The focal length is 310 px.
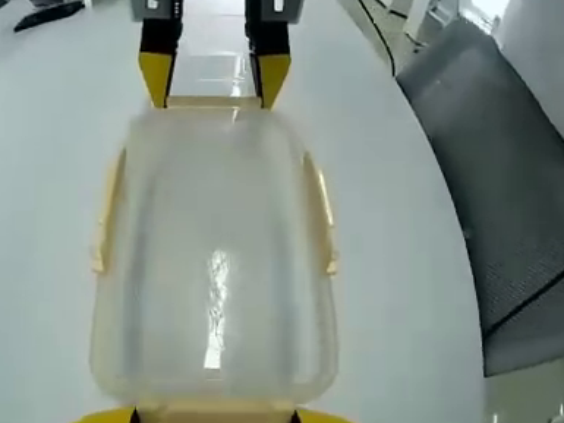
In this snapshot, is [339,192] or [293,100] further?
[293,100]

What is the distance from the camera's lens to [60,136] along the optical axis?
0.818 ft

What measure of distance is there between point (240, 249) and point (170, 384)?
0.101 metres

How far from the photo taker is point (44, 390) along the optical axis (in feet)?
0.425

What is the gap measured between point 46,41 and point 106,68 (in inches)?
9.28

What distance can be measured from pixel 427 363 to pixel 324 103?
28.7 cm

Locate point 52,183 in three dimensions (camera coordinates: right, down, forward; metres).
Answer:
(-0.196, -0.034, 0.217)

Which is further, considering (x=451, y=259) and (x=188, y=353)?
(x=451, y=259)

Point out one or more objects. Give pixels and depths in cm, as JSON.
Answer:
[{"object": "container", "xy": [216, 272], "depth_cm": 19.8}]

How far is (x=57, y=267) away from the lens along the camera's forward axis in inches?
7.04

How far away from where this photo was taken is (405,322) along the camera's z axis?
8.53 inches

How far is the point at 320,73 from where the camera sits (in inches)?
15.51

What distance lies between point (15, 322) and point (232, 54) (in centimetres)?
39.5

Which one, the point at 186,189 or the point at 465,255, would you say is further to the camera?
the point at 465,255

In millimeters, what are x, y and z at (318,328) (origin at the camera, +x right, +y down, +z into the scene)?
(27, 77, 197)

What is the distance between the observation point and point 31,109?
0.884 feet

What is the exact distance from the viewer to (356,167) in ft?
0.972

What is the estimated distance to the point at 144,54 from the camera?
154 millimetres
